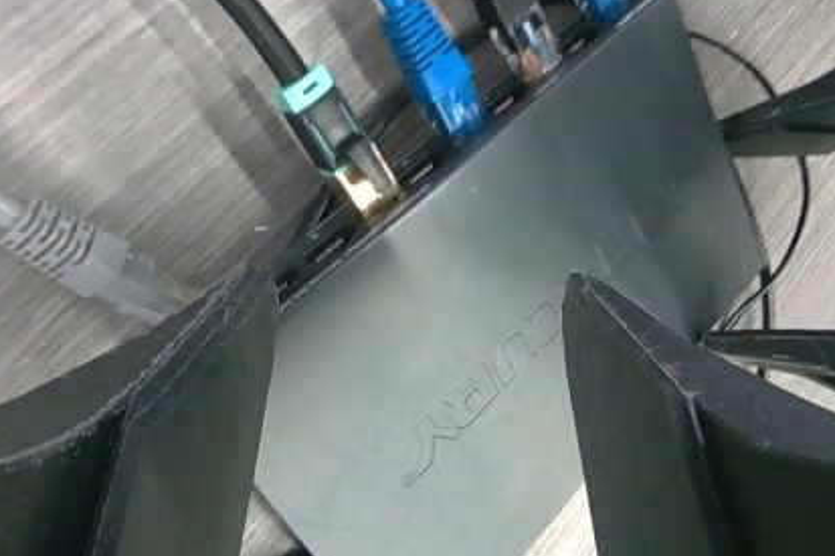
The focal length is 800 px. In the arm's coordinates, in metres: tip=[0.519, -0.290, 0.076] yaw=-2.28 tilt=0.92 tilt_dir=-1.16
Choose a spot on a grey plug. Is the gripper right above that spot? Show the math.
Grey plug: at (59, 241)
Spot straight below the gripper: (374, 270)
Gap right in the picture ≈ -0.057 m
Gap up in the picture ≈ 0.006 m
Picture right, in the arm's axes = (cos(yaw), sin(yaw)) = (cos(-2.28), sin(-2.28)) = (-0.651, -0.759)
Picture up, in the arm's axes = (-sin(yaw), cos(yaw)) = (0.759, -0.651)
Move = gap right × picture right + gap up × picture up = -0.057 × (-0.651, -0.759) + 0.006 × (0.759, -0.651) = (0.042, 0.039) m
Goal = tip + move = (0.519, -0.290) + (0.042, 0.039) = (0.561, -0.251) m
Distance to move = √(0.042² + 0.039²) = 0.057 m
Lined up (within 0.02 m)? 0.057 ≥ 0.02, so no
